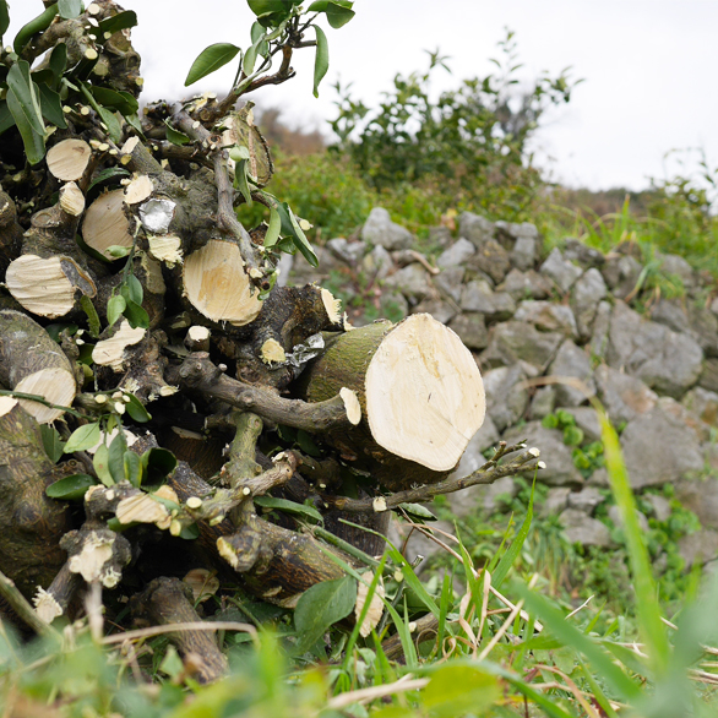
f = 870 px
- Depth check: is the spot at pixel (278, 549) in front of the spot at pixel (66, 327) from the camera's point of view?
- yes
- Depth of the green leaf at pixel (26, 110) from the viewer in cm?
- around 82 centimetres
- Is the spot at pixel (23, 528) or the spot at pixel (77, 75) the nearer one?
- the spot at pixel (23, 528)
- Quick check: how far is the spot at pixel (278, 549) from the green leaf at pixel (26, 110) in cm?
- around 47 centimetres
